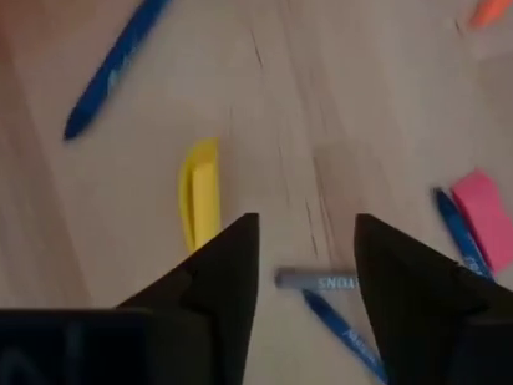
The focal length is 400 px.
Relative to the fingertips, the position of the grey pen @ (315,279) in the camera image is lower.
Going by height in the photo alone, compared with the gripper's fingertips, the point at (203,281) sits lower.
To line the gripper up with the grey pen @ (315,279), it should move 0.007 m to the right and 0.057 m down.
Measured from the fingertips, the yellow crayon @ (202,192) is 0.074 m away.
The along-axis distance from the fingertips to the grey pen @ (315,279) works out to 0.060 m.
